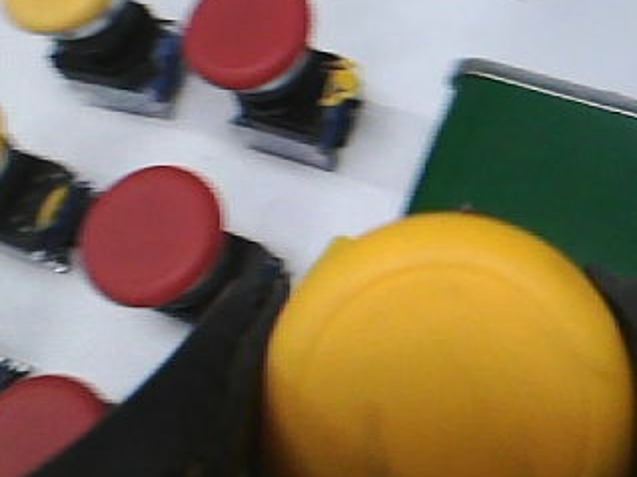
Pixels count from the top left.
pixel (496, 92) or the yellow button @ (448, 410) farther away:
Pixel (496, 92).
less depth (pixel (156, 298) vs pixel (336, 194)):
Pixel (156, 298).
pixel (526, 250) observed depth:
10 centimetres.
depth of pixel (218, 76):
28 centimetres.
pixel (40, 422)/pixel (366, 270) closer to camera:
Pixel (366, 270).
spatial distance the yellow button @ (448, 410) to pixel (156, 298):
17 centimetres.
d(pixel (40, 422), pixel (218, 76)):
10 centimetres.
